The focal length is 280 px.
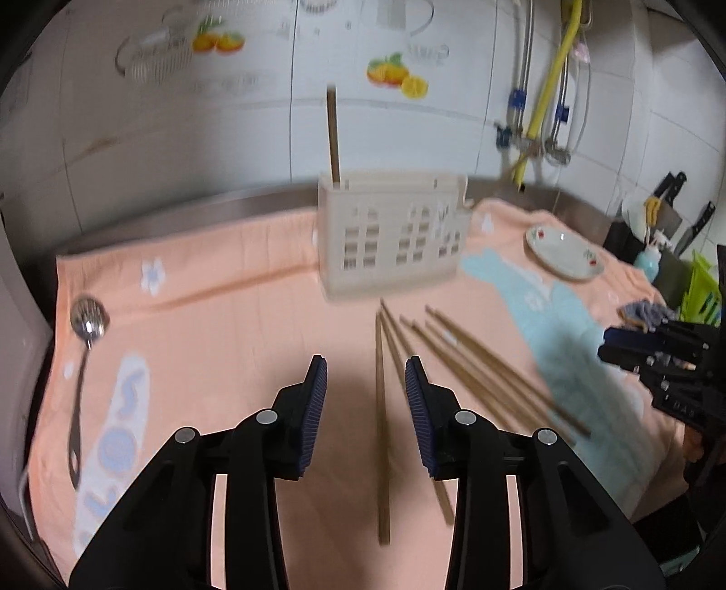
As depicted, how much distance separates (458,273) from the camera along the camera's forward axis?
0.405m

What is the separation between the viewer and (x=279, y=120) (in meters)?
0.289

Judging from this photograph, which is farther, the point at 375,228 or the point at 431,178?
the point at 431,178

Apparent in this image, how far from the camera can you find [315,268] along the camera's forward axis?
380 mm

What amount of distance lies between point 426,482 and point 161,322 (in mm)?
334

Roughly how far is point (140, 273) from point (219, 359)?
175 mm

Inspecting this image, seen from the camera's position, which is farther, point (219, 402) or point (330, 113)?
point (330, 113)

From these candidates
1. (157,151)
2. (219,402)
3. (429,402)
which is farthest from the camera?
(157,151)

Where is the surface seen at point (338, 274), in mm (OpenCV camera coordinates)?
(-30, -21, 313)

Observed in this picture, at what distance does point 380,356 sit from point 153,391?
24.0cm

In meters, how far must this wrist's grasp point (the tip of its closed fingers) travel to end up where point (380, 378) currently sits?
0.133

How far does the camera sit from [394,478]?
179 millimetres

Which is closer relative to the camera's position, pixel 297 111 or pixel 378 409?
pixel 378 409

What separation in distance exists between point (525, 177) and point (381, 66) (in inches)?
16.01

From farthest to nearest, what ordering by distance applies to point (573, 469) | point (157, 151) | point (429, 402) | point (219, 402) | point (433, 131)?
point (433, 131), point (157, 151), point (219, 402), point (429, 402), point (573, 469)

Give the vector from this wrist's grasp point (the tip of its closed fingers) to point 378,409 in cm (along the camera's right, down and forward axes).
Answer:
(1.2, 6.6, 9.8)

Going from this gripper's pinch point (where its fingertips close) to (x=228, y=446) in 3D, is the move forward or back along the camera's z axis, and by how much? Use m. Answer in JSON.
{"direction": "back", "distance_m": 0.065}

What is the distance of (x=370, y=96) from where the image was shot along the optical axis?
311 millimetres

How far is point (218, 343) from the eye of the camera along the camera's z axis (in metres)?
0.267

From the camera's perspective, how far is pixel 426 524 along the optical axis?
5.83 inches

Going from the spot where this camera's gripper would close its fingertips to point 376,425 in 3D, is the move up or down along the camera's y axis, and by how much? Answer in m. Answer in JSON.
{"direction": "down", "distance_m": 0.075}

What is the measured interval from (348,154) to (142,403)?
395 mm

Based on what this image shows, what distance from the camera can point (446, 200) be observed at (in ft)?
0.959

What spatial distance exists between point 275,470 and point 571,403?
30.7 centimetres

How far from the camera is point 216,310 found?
304mm

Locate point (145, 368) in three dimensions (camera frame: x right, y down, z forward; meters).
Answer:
(-0.239, 0.081, 0.226)

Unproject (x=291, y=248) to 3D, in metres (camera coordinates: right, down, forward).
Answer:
(-0.096, -0.058, 0.350)
